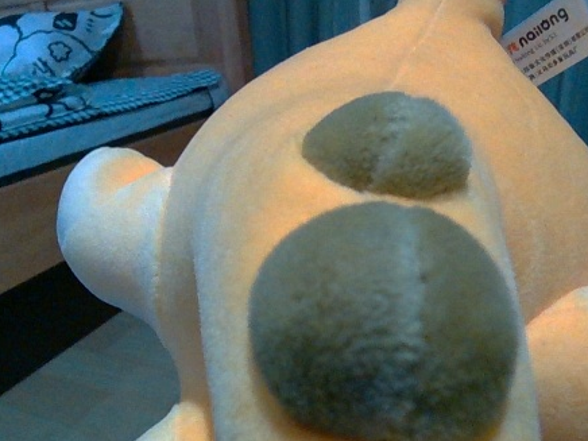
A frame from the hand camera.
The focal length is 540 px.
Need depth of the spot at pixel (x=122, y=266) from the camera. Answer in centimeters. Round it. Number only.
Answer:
13
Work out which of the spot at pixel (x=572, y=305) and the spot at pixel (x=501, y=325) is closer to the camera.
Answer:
spot at pixel (x=501, y=325)
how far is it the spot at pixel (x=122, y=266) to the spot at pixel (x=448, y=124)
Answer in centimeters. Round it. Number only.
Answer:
9
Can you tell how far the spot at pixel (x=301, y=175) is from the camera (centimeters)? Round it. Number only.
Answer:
7
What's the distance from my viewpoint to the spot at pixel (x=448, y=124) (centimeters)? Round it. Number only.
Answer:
7
